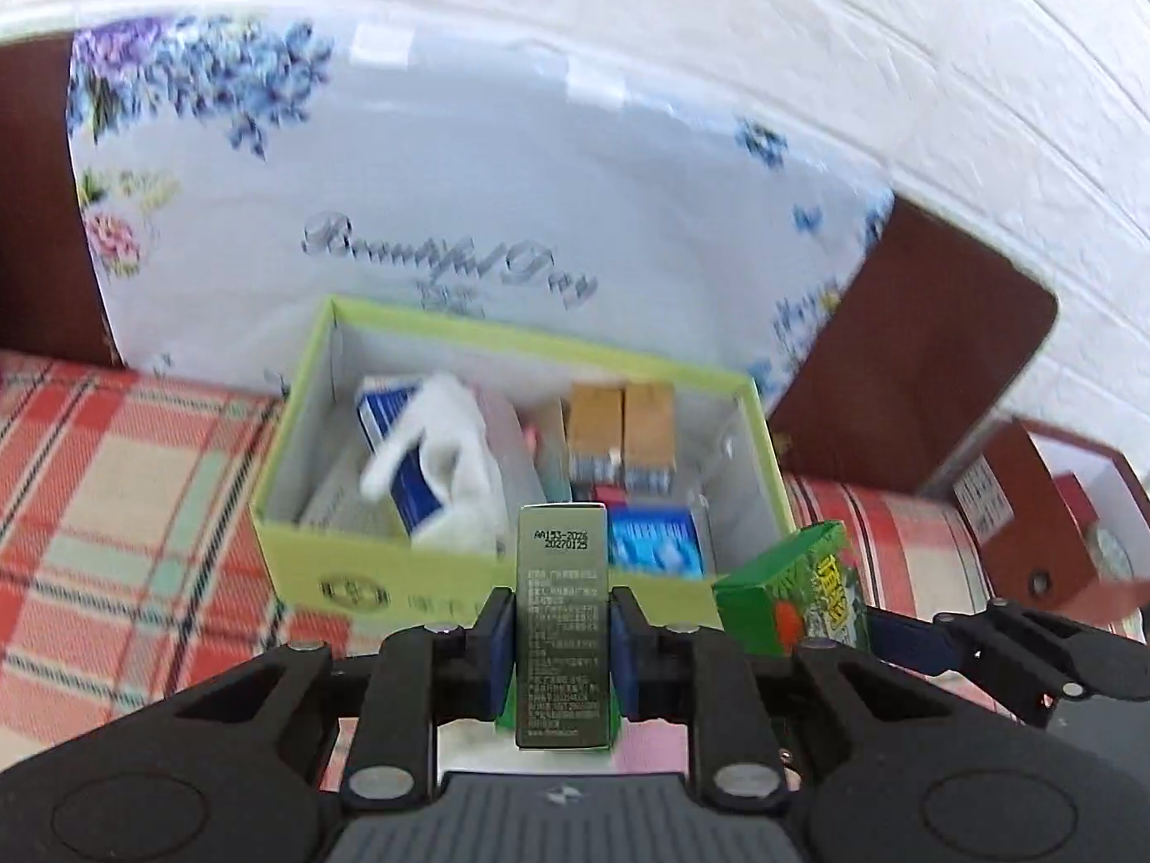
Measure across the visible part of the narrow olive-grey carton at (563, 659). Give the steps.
True size: about 5.6 cm
Edges: (563, 503), (563, 749)
Size in pixels = 749 - 503 = 246 px
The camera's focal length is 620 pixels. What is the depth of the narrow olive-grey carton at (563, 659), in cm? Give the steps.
Distance from the camera = focal length * true size / size in pixels = 620 * 5.6 / 246 = 14.1 cm
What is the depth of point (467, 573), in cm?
26.8
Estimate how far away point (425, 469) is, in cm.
28.9
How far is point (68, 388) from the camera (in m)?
0.344
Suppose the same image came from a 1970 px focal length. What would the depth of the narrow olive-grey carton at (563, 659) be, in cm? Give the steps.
Distance from the camera = focal length * true size / size in pixels = 1970 * 5.6 / 246 = 44.8 cm
